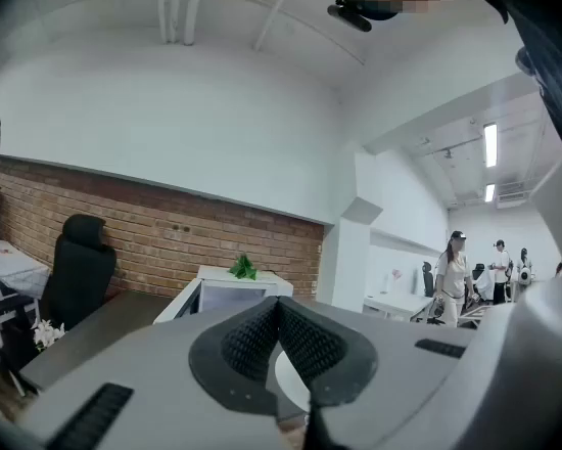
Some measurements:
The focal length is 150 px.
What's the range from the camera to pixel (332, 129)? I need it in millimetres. 1387 mm.
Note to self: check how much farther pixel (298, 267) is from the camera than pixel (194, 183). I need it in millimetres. 409 mm.
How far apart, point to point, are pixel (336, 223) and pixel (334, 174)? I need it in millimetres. 449 mm.
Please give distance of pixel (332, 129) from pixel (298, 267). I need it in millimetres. 1384 mm.
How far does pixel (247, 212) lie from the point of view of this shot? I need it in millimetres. 1046 mm.
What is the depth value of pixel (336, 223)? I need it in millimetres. 1213 mm.
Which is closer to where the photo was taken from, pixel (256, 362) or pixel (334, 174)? Pixel (256, 362).
